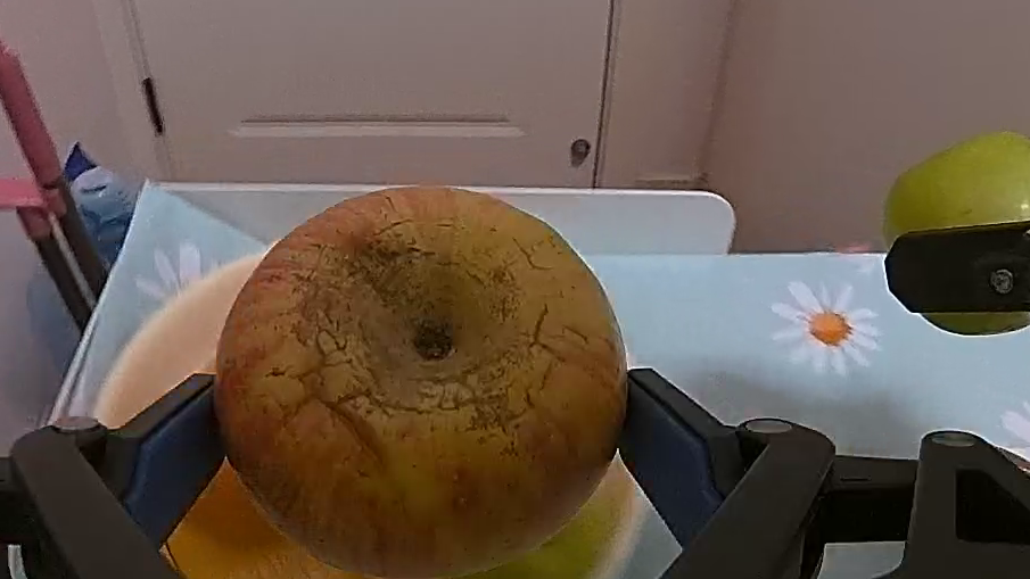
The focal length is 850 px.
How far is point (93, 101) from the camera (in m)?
1.31
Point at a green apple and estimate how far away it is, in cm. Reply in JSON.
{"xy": [988, 179], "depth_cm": 16.2}
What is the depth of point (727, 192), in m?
1.32
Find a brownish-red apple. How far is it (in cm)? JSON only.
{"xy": [419, 373], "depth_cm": 12.2}
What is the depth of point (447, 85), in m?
1.37
